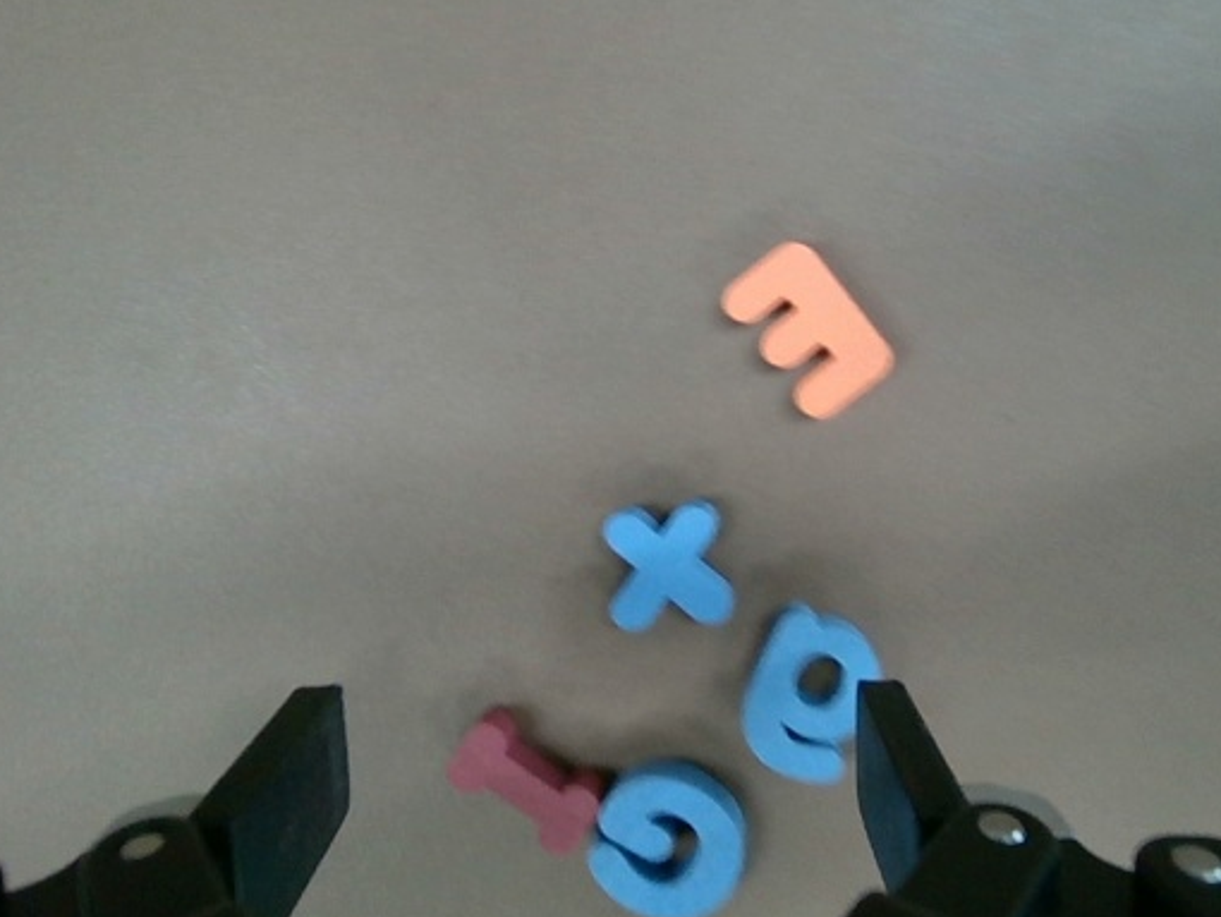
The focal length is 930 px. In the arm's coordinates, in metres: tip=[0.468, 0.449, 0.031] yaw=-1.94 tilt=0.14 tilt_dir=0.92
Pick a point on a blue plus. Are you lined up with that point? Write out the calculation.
Blue plus: at (669, 563)
Spot straight below the gripper: (631, 635)
Offset right in the picture ≈ 0.009 m
Offset up in the picture ≈ 0.018 m
Picture right, in the arm's axes = (cos(yaw), sin(yaw)) = (cos(-1.94), sin(-1.94)) = (-0.361, -0.933)
Picture up, in the arm's axes = (-sin(yaw), cos(yaw)) = (0.933, -0.361)
Move = offset right · picture right + offset up · picture up = 0.009 · (-0.361, -0.933) + 0.018 · (0.933, -0.361) = (0.014, -0.015) m
New position = tip + move = (0.468, 0.449) + (0.014, -0.015) = (0.482, 0.434) m
Length of the move = √(0.014² + (-0.015)²) = 0.021 m
Lined up (within 0.02 m)? 0.021 ≥ 0.02, so no
